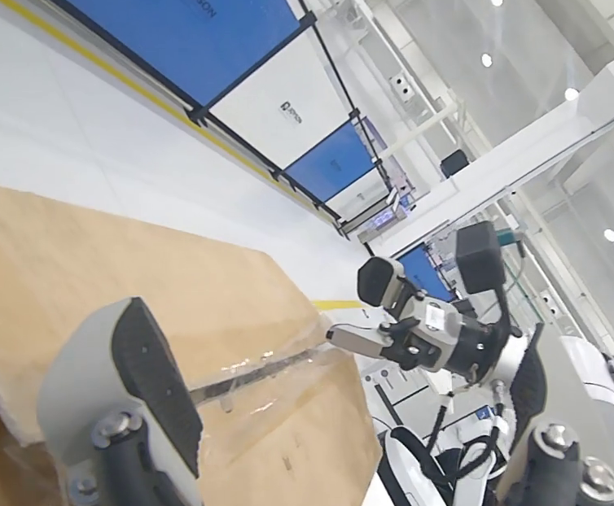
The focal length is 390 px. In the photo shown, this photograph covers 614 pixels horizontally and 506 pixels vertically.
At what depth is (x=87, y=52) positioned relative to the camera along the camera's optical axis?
217.5 cm

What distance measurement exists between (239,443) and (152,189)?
1.96 meters

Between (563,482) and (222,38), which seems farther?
(222,38)

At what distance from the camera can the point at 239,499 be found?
6.49 inches

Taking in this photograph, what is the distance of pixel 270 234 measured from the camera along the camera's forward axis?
3.10 m

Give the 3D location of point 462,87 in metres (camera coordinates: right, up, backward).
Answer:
(2.442, 2.599, -6.251)

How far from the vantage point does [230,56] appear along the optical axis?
2.72m

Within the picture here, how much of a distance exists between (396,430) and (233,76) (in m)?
2.54

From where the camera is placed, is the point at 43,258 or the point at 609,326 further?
the point at 609,326

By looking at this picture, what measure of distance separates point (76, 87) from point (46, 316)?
2.12m

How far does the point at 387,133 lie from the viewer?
21.097ft

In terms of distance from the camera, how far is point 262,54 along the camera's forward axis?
9.235 feet

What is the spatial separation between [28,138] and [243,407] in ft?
5.30

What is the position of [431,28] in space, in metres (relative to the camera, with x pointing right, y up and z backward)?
(1.960, 3.523, -6.382)

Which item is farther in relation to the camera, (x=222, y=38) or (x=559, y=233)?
(x=559, y=233)

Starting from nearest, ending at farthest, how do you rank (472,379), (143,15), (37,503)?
(37,503) < (472,379) < (143,15)

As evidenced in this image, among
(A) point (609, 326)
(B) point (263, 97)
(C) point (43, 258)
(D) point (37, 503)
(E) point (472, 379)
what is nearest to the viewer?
(D) point (37, 503)

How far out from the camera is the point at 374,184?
507.7cm

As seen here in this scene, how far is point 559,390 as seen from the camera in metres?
0.09

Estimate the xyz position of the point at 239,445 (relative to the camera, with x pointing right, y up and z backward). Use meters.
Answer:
(-0.034, -0.096, -0.187)

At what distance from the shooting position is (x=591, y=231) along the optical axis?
602.5cm

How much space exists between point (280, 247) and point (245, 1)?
61.92 inches

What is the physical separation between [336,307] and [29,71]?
8.392 feet
